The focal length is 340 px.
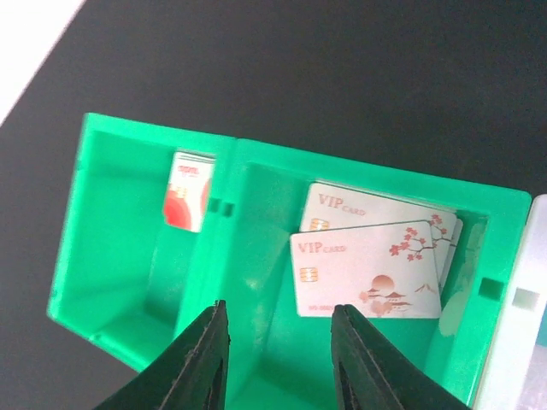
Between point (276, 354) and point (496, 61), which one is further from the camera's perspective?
point (276, 354)

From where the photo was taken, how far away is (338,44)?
0.22m

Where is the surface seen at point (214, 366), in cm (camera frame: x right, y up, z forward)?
(-1.4, -3.9, 8.1)

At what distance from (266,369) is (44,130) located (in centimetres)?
34.9

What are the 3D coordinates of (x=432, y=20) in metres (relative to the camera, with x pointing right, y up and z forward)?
(0.097, 0.111, 0.198)

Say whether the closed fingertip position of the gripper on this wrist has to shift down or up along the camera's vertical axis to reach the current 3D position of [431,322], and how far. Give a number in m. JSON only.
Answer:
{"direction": "down", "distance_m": 0.032}

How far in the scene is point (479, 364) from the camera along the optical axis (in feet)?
0.37

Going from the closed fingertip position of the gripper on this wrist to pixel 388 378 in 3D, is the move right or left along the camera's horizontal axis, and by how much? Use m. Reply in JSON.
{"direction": "right", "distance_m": 0.018}

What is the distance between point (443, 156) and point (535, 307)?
10.3 centimetres

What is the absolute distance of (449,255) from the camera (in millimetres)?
182

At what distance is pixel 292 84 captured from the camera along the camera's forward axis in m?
0.23

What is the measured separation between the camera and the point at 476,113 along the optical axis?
0.597 ft

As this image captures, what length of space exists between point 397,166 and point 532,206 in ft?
0.31

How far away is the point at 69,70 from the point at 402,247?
37.3cm

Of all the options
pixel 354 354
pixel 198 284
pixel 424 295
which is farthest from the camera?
pixel 424 295

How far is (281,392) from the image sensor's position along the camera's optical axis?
0.22m

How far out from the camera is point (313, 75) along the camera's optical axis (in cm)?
22.6

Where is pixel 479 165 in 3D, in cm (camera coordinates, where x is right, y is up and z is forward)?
(11.4, 2.2, 18.0)

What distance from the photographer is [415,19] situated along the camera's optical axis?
7.97 inches

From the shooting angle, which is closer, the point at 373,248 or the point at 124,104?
the point at 373,248

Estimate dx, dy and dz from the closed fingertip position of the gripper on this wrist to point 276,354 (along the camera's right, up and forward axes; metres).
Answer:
(0.002, -0.068, 0.132)

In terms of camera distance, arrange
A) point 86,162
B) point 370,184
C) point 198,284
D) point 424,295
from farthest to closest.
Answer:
point 86,162, point 424,295, point 198,284, point 370,184

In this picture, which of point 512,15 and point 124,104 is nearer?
point 512,15

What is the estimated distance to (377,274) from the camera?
199 mm

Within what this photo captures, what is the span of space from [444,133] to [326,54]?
0.09 metres

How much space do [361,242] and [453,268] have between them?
0.05m

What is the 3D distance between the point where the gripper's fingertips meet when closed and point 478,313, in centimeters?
7.2
